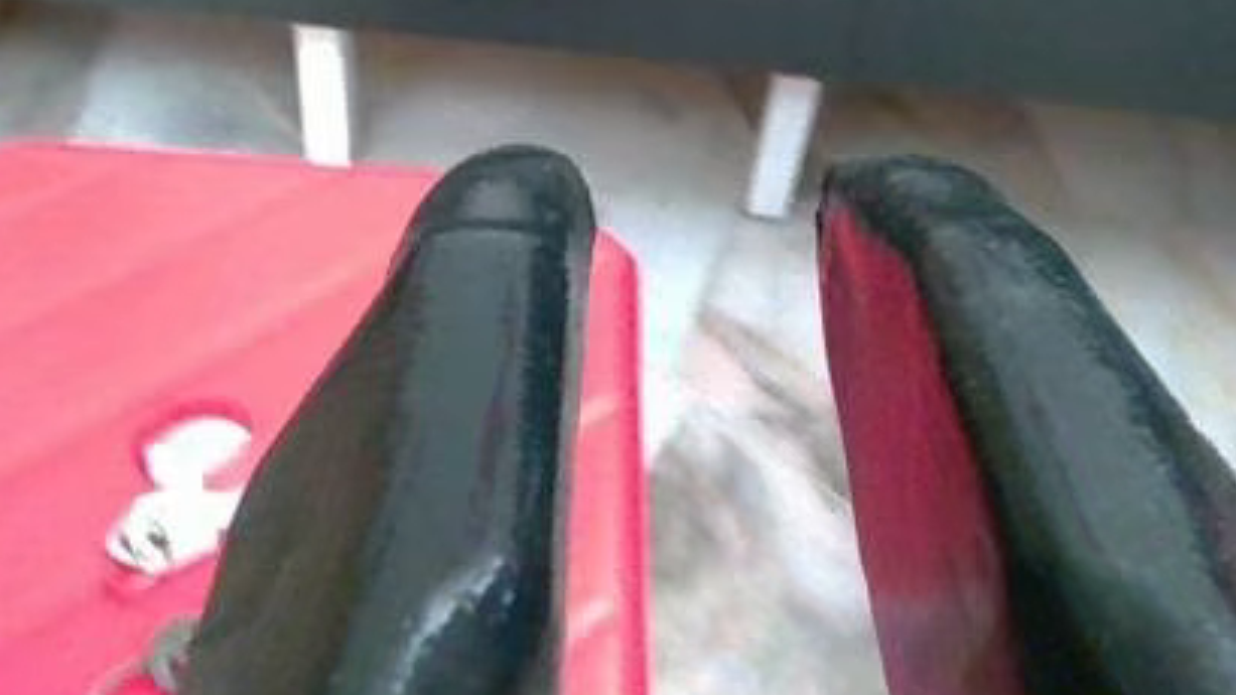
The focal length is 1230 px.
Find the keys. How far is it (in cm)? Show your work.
Pixel: (155, 539)
Edges: (148, 574), (216, 416)
Size in the image = sqrt((216 - 148)^2 + (574 - 416)^2) = 172 px
Real size ≈ 5.0 cm
Depth = focal length * real size / size in the image = 1230 * 5.0 / 172 = 35.8 cm
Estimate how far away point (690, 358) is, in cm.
98.4
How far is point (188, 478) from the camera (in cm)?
34.7
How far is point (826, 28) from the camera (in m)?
0.900
